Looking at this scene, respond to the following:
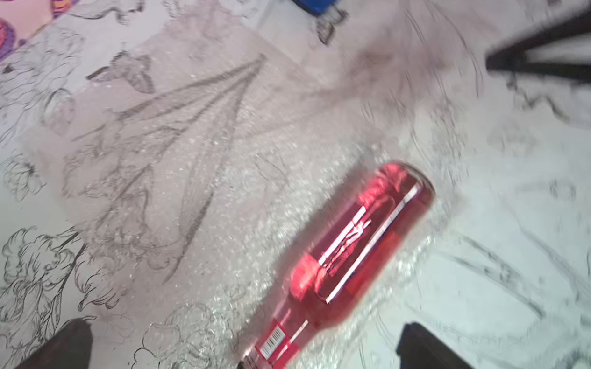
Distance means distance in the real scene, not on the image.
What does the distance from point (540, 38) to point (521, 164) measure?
197 millimetres

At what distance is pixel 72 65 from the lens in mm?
367

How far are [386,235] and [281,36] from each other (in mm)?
266

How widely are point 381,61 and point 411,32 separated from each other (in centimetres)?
5.8

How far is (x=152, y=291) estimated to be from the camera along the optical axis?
0.945ft

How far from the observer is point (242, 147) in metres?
0.342

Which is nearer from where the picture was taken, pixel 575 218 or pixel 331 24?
pixel 575 218

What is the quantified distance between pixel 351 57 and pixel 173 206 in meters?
0.266

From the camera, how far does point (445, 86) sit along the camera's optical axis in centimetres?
38.1

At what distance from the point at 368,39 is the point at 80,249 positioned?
15.66 inches

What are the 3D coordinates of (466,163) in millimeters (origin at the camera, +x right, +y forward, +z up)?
(170, 350, 22)

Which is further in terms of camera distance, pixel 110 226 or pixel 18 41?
pixel 18 41

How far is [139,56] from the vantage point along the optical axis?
37.6 centimetres

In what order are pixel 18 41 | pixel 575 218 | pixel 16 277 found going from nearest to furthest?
pixel 16 277 → pixel 575 218 → pixel 18 41

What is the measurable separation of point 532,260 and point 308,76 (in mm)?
273

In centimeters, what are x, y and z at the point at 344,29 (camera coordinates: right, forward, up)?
(5.9, 40.4, 18.7)

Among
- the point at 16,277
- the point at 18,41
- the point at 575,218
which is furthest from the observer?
the point at 18,41

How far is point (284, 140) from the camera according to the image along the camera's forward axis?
1.142 feet

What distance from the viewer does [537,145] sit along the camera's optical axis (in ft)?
1.186

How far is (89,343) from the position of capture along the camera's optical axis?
85 mm

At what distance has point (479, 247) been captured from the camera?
12.71 inches

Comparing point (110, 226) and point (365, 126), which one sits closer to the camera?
point (110, 226)

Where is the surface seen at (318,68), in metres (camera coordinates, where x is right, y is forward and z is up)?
(0.025, 0.382, 0.133)
